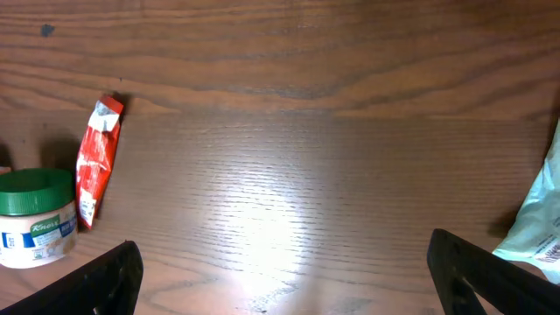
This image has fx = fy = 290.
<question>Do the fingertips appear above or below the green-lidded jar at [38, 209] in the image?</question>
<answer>Below</answer>
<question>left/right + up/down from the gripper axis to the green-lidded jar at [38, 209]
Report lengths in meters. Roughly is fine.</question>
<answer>Left 0.23 meters and down 0.08 meters</answer>
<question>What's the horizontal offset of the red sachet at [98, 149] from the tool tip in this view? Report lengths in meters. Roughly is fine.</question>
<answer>Left 0.18 meters</answer>
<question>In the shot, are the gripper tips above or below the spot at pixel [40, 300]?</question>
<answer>Above</answer>
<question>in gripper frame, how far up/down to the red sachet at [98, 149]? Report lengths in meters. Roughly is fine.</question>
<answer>Down 0.04 meters</answer>
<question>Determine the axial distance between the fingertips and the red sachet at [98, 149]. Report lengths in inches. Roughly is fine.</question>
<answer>Roughly 7 inches</answer>
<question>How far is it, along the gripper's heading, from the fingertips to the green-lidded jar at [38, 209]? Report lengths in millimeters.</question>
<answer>Roughly 146 millimeters</answer>
